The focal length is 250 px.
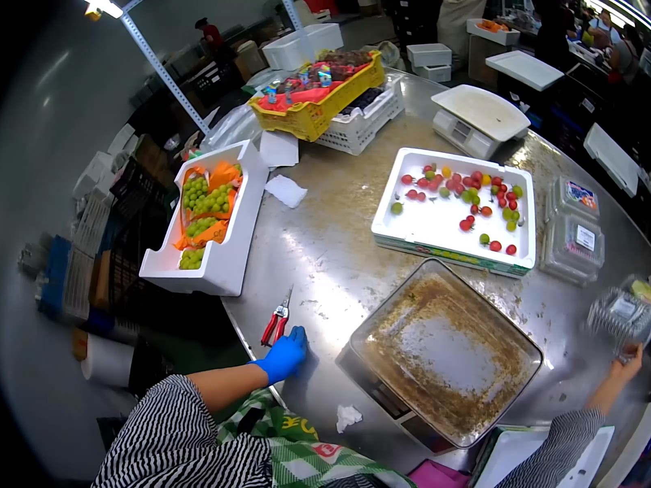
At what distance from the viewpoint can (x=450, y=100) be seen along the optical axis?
646mm

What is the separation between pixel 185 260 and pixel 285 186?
0.415 metres

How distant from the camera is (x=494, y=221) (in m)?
0.541

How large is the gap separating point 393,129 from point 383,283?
604 mm

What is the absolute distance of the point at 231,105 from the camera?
4.342 ft

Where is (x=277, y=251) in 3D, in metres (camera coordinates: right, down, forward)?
(-0.143, 0.021, 0.728)

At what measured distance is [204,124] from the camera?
1175 mm

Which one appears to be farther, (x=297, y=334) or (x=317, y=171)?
(x=317, y=171)

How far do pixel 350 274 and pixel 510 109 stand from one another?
766 mm

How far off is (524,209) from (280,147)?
828 millimetres

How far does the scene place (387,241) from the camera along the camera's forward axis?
0.590 m

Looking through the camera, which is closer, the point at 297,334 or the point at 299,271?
the point at 297,334

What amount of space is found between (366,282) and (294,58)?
149.5cm

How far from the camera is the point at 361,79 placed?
0.762 meters

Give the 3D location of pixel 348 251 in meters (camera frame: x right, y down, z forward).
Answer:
(0.062, 0.019, 0.665)

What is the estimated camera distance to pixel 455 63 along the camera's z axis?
2.173 m

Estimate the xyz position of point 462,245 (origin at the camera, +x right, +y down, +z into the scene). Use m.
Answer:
(0.318, 0.004, 0.520)

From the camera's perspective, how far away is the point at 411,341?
415mm

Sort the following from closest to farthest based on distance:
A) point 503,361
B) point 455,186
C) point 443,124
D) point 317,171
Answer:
point 503,361 < point 455,186 < point 443,124 < point 317,171

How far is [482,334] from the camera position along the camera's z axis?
0.374 metres

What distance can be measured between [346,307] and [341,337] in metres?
0.076

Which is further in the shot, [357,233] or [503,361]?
[357,233]

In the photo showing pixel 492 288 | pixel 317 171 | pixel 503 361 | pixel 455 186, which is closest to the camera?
pixel 503 361
